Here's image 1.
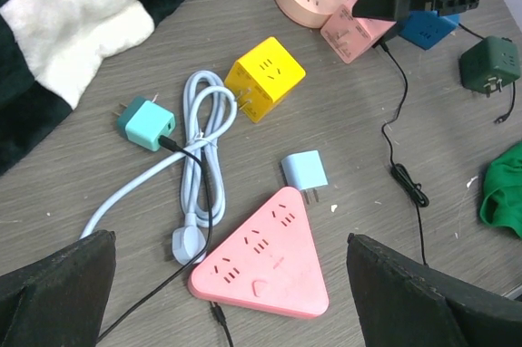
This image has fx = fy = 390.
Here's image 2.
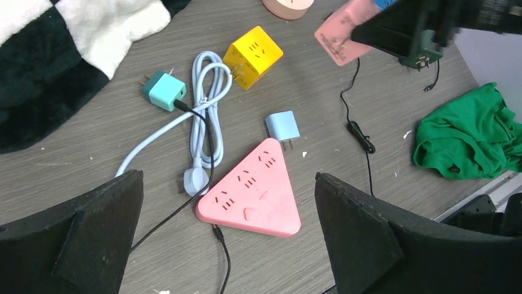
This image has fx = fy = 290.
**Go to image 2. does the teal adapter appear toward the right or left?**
left

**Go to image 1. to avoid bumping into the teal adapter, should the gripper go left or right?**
right

